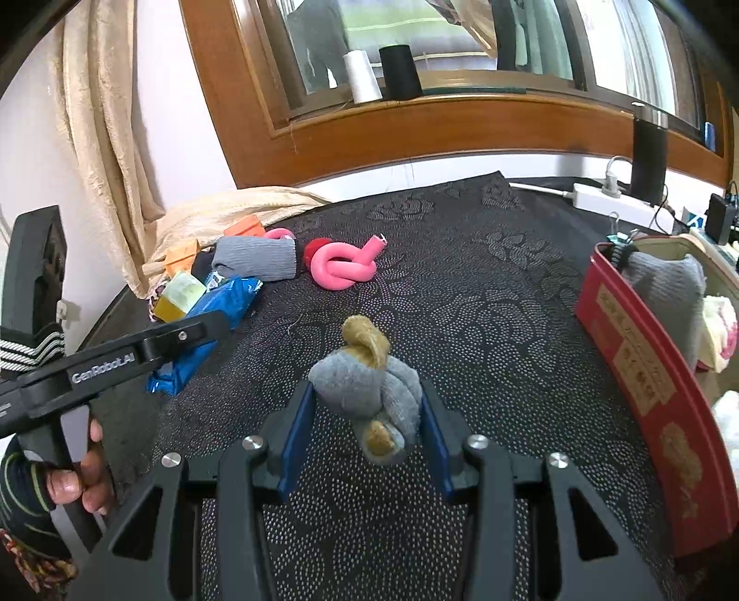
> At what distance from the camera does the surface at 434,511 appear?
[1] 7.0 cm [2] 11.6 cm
[2]
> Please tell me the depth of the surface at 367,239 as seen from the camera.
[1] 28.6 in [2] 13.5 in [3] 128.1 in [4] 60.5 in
[2]
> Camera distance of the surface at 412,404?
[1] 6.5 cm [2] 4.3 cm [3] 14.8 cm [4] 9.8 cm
[4]
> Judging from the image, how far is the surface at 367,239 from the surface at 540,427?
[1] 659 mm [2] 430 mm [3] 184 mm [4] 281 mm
[4]
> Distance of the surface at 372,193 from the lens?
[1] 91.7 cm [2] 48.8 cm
[2]
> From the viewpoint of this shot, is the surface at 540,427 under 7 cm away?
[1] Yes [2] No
[2]
